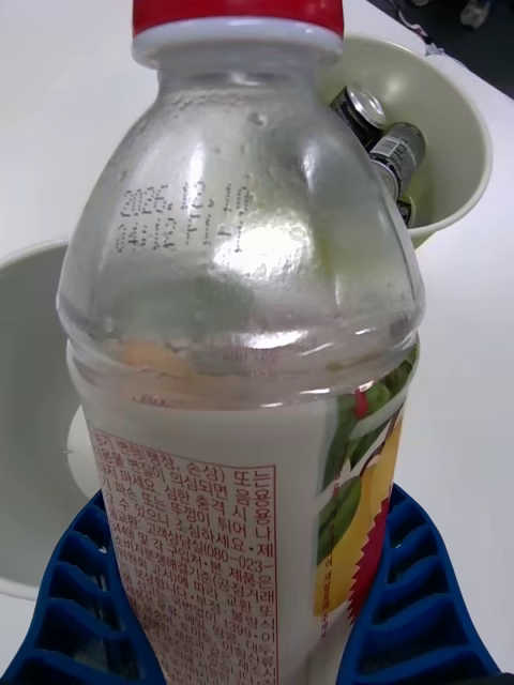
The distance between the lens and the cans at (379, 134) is 15.1 in.
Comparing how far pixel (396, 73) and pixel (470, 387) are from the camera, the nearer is pixel (396, 73).
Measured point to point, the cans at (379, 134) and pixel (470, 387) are 12.3 in apart.
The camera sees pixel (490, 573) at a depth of 17.4 in.
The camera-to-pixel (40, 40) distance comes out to 24.1 in.
